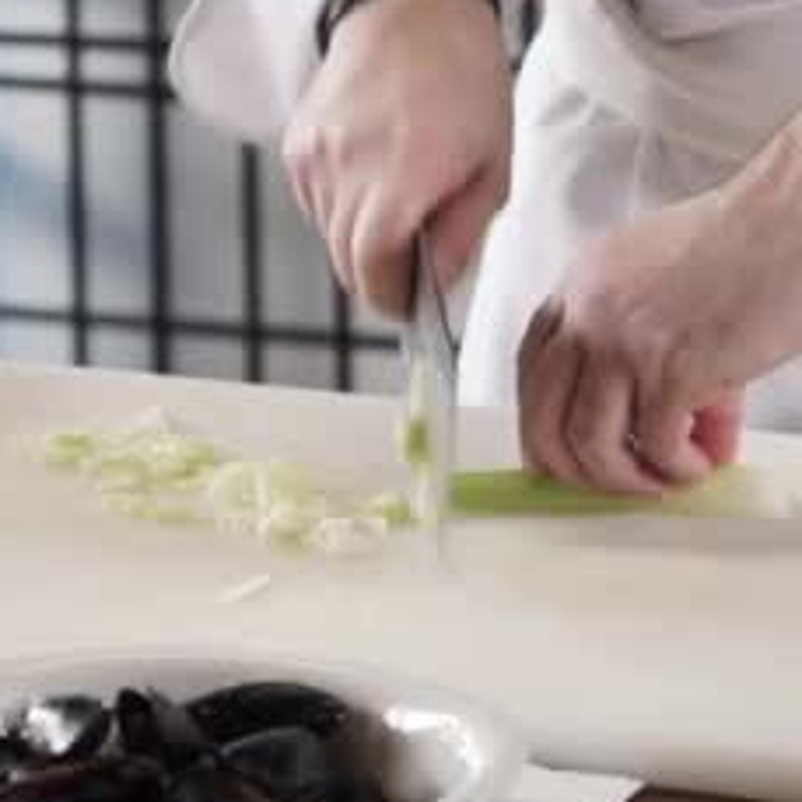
Operator: Along its longest axis, how long is the green celery piece?
Robot: about 0.12 meters
